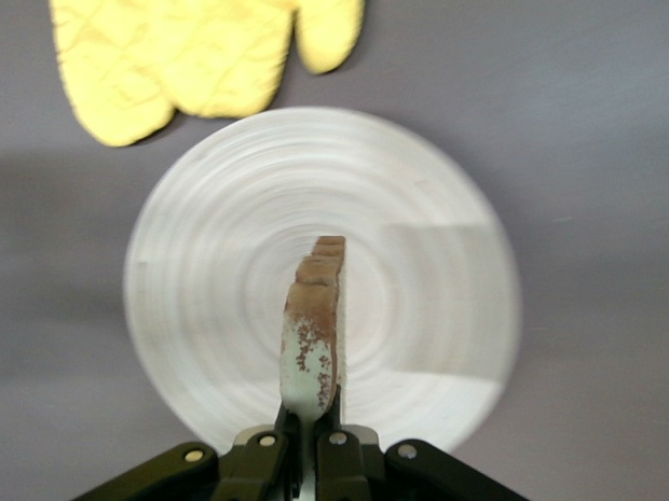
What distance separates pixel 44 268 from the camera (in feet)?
1.310

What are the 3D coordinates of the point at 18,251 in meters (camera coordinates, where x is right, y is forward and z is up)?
(-0.302, 0.400, -0.001)

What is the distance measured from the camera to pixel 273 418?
0.364 m

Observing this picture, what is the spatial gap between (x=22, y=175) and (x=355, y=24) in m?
0.325

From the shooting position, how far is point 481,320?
1.002 ft

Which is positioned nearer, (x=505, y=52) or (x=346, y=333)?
(x=505, y=52)

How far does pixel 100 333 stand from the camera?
0.402 metres

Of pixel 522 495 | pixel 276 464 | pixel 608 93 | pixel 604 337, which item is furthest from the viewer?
pixel 522 495

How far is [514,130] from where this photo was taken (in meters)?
0.302

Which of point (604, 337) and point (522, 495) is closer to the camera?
point (604, 337)

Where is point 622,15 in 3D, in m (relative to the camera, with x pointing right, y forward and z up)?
(0.191, 0.274, 0.156)

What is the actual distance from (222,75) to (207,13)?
0.043 metres

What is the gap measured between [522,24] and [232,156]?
0.736 ft

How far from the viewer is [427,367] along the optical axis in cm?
32.5

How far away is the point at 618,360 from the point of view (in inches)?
12.65

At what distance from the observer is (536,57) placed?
0.289 m

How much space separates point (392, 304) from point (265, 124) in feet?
0.538

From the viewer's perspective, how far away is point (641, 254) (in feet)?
0.991

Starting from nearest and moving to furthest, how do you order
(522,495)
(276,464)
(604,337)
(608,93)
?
1. (276,464)
2. (608,93)
3. (604,337)
4. (522,495)

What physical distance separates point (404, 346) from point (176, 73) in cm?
26.9

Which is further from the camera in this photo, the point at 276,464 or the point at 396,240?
the point at 396,240

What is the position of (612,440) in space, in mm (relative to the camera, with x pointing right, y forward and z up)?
(229, 335, -156)

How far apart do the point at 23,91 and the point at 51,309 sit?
0.201m
